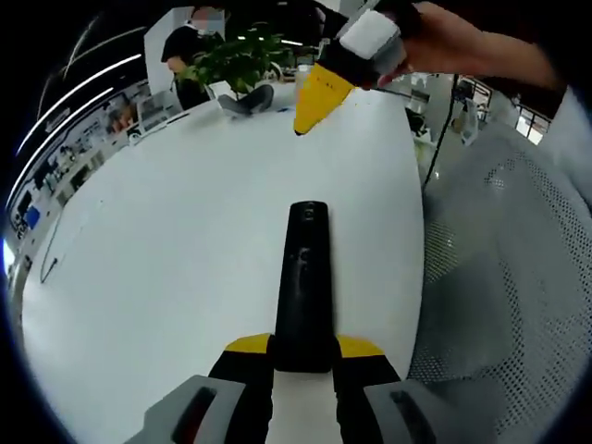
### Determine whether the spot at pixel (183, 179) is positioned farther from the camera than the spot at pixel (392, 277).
yes

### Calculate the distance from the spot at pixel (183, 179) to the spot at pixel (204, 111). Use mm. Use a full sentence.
The segment joining the spot at pixel (183, 179) and the spot at pixel (204, 111) has a length of 636 millimeters.

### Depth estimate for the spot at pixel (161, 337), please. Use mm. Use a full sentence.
In camera coordinates, the spot at pixel (161, 337) has a depth of 115 millimeters.

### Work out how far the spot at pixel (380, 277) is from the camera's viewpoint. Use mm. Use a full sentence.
The range from the camera to the spot at pixel (380, 277) is 155 millimeters.

